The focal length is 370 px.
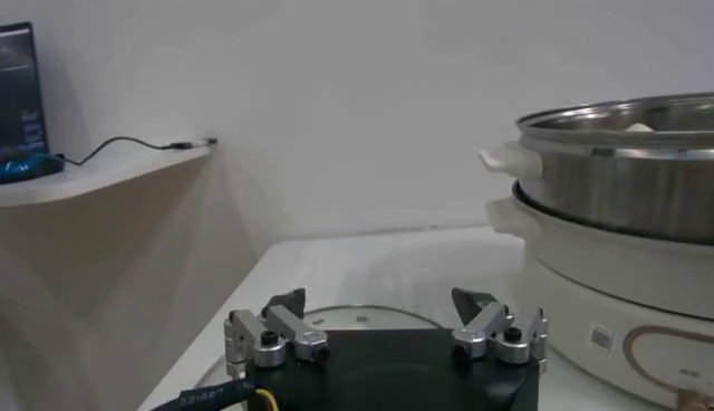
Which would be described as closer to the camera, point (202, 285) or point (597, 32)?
point (597, 32)

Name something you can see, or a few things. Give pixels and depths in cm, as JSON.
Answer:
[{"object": "steamer", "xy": [625, 179], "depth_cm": 24.8}]

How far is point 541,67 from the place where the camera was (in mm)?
605

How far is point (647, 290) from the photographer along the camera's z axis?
0.854 feet

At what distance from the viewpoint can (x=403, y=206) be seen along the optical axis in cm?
70.4

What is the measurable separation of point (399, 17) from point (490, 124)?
0.24m

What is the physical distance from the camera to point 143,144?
655 millimetres

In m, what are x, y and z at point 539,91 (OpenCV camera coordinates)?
(0.303, -0.199, 0.616)

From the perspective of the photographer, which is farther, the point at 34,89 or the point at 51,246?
the point at 51,246

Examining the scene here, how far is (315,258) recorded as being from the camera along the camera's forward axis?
64.1 cm

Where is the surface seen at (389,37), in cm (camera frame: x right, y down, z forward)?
(5.0, -29.0, 61.9)

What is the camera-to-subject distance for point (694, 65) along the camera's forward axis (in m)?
0.58

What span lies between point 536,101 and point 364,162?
315mm

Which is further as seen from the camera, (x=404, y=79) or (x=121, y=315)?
(x=121, y=315)

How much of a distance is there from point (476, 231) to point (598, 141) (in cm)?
42.7

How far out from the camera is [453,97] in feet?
2.09

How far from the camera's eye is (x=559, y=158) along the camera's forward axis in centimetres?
29.1

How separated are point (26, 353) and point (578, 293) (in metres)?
1.24
